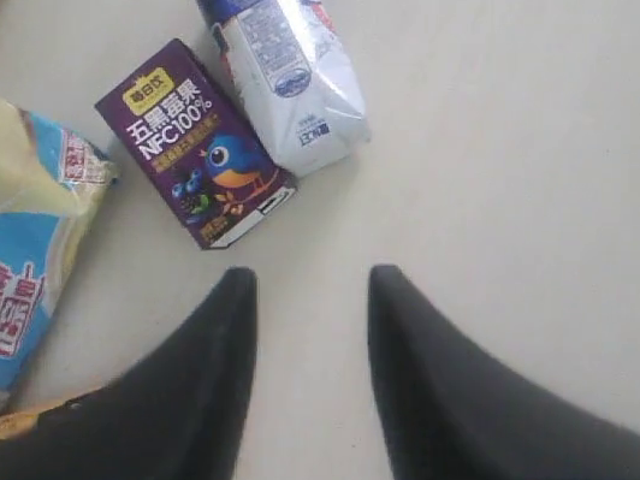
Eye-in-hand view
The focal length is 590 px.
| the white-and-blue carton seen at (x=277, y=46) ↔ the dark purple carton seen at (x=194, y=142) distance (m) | 0.057 |
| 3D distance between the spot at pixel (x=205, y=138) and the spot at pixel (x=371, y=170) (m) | 0.080 |
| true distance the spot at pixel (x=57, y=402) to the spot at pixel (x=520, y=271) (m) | 0.221 |
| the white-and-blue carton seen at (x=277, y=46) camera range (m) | 0.236 |
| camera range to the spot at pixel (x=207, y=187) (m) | 0.255 |
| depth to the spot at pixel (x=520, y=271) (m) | 0.272 |
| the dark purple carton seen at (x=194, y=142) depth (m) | 0.258 |
